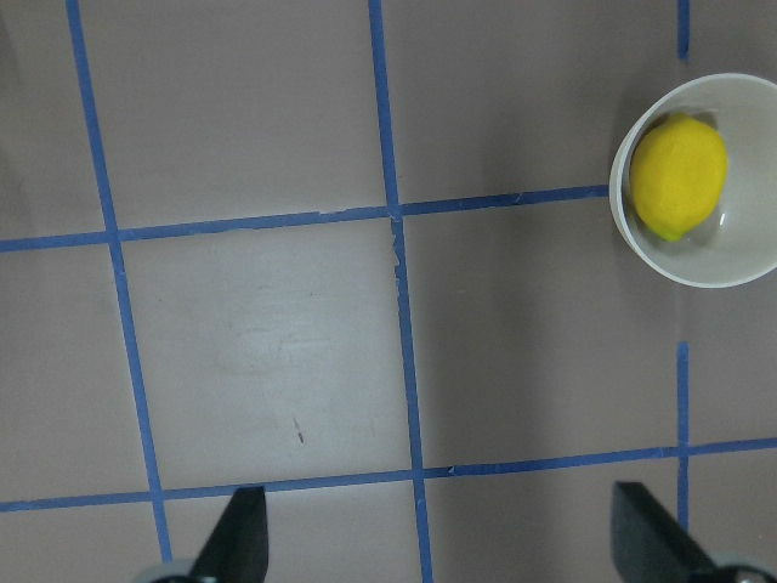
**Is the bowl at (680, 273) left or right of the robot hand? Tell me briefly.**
The side of the gripper that the bowl at (680, 273) is on is the right.

